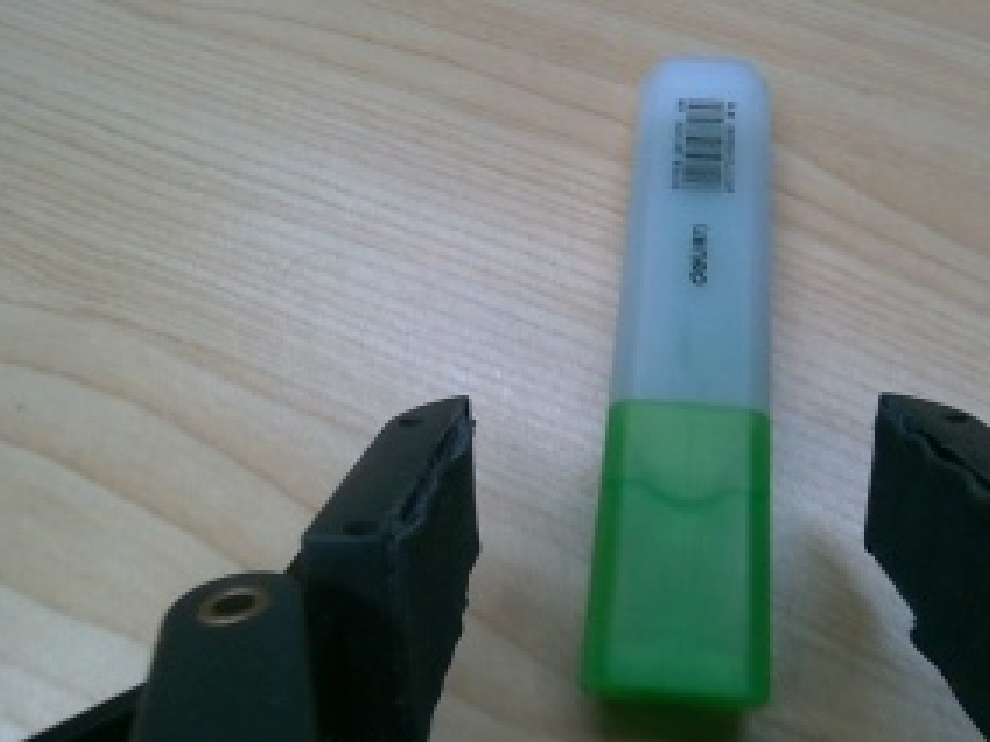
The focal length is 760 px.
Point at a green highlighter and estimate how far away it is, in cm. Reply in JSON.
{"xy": [676, 593], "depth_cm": 9.8}
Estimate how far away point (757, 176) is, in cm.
13.1
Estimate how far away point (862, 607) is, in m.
0.112
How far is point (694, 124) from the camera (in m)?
0.135
